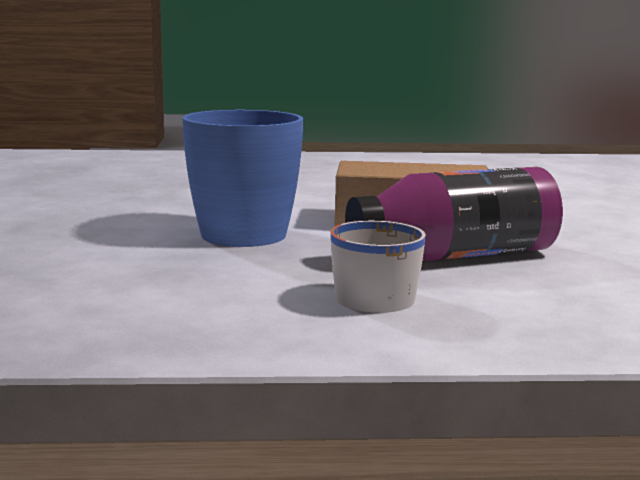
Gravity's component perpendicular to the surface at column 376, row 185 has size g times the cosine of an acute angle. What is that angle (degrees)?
90
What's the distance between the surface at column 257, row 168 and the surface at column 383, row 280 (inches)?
5.3
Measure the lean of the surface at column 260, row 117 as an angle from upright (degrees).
1
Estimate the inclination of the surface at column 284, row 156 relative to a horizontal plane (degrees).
86
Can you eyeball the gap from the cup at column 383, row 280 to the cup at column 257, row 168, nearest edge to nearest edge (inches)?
3.3
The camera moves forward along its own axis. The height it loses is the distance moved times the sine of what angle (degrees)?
16
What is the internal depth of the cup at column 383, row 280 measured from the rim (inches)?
1.4
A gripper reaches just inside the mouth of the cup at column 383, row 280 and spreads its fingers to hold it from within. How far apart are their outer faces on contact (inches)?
1.8
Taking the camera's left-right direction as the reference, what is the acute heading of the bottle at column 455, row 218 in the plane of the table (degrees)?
20
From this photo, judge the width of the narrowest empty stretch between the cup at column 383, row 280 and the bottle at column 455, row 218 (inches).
0.8
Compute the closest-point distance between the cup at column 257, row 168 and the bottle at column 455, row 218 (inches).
1.9
